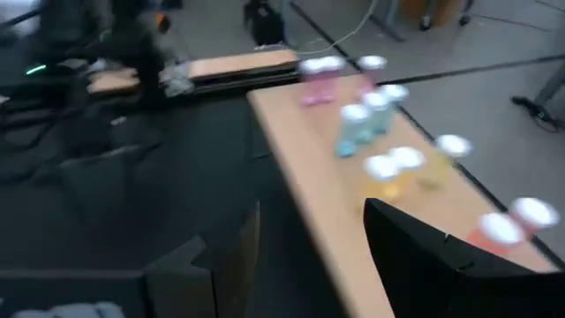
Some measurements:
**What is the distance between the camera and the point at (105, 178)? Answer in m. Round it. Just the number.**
0.5

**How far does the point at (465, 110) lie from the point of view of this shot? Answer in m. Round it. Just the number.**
2.1

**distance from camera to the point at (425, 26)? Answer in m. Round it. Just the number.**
3.1

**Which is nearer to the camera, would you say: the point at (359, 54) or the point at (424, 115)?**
point at (424, 115)

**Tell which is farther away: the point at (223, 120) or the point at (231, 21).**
point at (231, 21)

